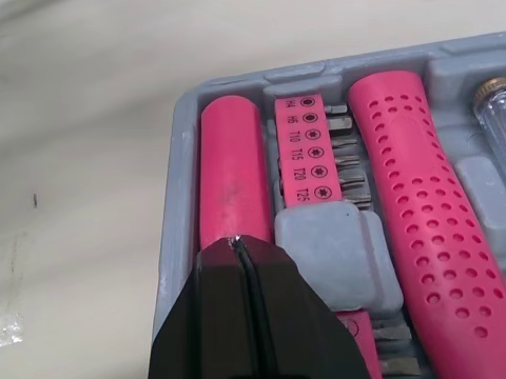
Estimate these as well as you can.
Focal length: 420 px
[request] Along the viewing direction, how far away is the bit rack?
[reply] 5.1 inches.
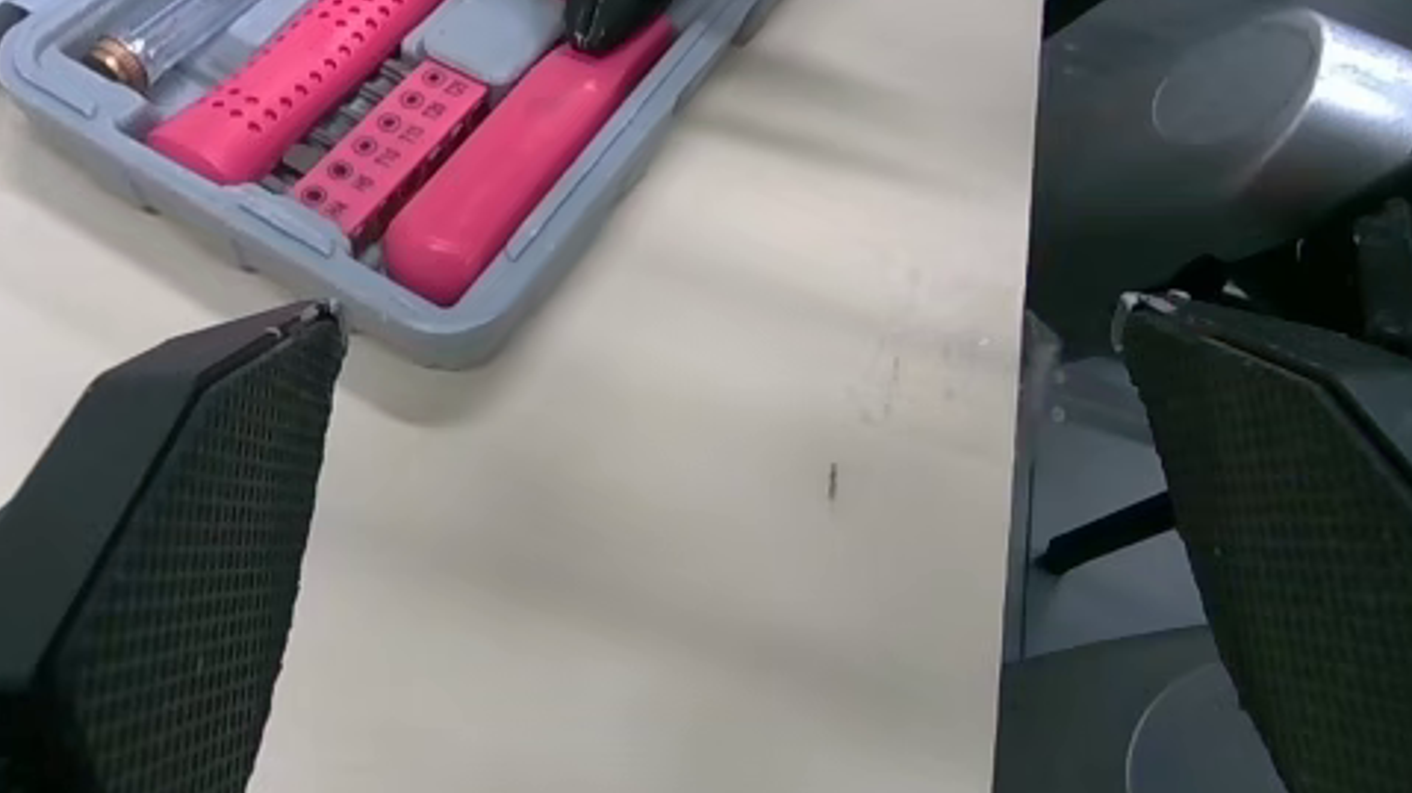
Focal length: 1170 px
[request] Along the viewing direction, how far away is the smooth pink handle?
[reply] 9.1 inches.
